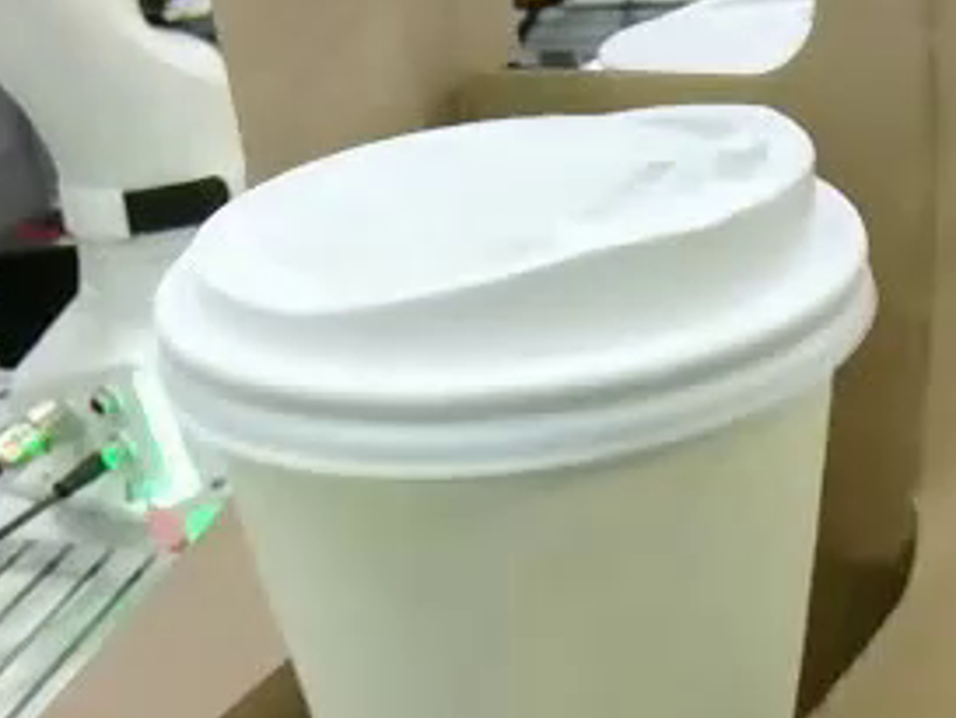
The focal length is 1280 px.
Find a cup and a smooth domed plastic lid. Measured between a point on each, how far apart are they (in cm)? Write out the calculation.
Cup: pixel (502, 369), depth ≈ 12.0 cm
Smooth domed plastic lid: pixel (488, 299), depth ≈ 12.0 cm
Difference in the image plane ≈ 0.7 cm
Depth difference = 12.0 - 12.0 = 0.0 cm
Total distance = sqrt(difference in the image plane^2 + depth difference^2) = sqrt(0.7^2 + 0.0^2) = 0.7 cm
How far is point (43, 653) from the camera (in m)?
0.614
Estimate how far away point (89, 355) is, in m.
0.694
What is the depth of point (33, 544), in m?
0.698
